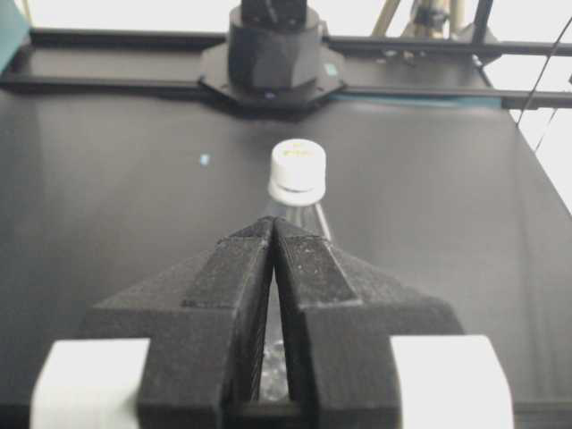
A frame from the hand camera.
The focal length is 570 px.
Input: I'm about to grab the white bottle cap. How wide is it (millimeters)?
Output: approx. 29 mm
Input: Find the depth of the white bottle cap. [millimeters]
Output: approx. 306 mm
